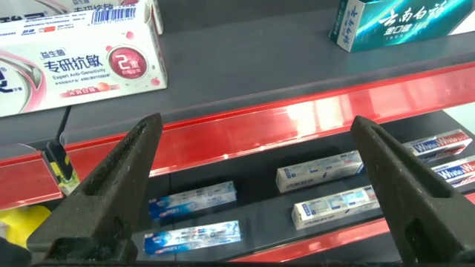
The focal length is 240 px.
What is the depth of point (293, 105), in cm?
20.8
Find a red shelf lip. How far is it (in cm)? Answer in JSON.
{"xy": [28, 188], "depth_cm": 18.5}
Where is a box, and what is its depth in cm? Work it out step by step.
Pixel: (68, 67)
Opposite edges: (70, 14), (84, 102)
Span in pixels = √((84 − 70)² + (102 − 14)²) = 89 px
Actual span ≈ 6.8 cm
Depth = focal length × actual span ÷ span in pixels = 240 × 6.8 ÷ 89 = 18.3 cm
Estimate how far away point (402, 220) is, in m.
0.086
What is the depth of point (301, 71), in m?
0.230
